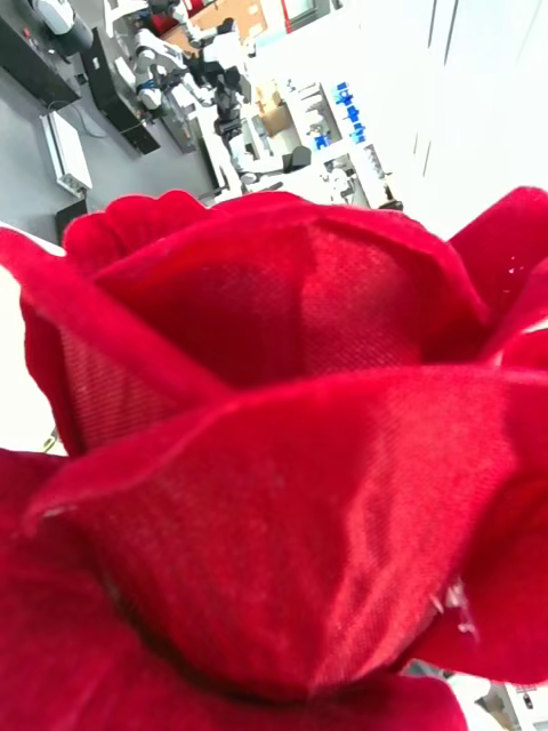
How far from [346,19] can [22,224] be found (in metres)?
5.571

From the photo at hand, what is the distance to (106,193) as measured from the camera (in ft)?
9.105

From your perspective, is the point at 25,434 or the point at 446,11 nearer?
the point at 25,434

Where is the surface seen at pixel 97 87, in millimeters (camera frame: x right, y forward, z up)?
(-1179, 3001, 1889)

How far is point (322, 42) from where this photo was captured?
564.0cm

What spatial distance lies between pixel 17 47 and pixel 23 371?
90.09 inches

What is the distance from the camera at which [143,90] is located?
3.437 m

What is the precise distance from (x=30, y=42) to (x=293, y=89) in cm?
449.6

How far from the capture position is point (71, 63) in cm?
254.2

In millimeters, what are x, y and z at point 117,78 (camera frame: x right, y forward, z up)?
(-1092, 3128, 2033)

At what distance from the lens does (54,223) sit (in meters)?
2.098

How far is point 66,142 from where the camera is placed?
2.329 meters

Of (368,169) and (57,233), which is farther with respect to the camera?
(368,169)

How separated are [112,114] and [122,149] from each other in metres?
0.230

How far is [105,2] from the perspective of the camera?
4.017m

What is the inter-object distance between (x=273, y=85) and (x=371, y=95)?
1326 millimetres

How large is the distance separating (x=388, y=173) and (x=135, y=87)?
10.739ft

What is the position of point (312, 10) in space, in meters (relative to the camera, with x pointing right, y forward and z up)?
(0.520, 5.678, 4.559)

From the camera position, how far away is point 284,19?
18.941 ft

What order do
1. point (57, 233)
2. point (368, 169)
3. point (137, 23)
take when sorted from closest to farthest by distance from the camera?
point (57, 233) → point (137, 23) → point (368, 169)

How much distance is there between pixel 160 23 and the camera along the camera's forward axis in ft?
14.722

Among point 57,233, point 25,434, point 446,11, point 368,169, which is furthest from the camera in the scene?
point 368,169
